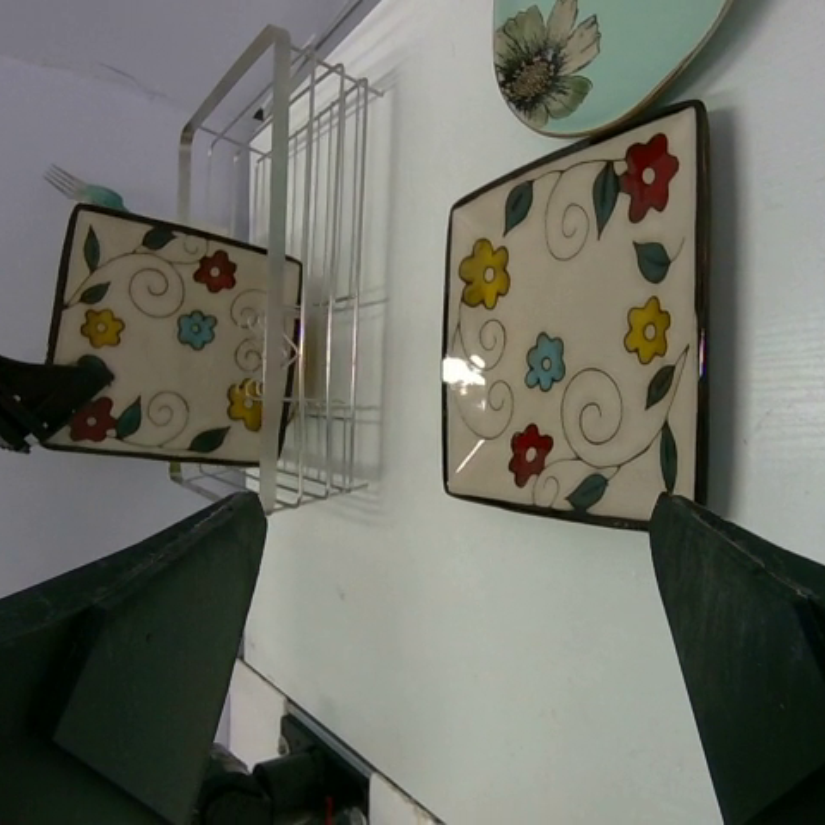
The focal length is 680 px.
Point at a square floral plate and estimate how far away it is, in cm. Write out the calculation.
Pixel: (574, 305)
Opposite edges: (573, 517), (576, 144)
Size in the image = sqrt((576 - 573)^2 + (517 - 144)^2) = 373 px
Physical size: about 20.9 cm
Distance = focal length * physical size / size in the image = 680 * 20.9 / 373 = 38.1 cm
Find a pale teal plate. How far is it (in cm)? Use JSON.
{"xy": [583, 64], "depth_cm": 39.5}
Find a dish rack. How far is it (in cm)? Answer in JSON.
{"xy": [281, 128], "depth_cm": 52.8}
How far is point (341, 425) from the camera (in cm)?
65.9
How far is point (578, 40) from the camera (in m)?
0.399
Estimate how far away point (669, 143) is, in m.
0.331
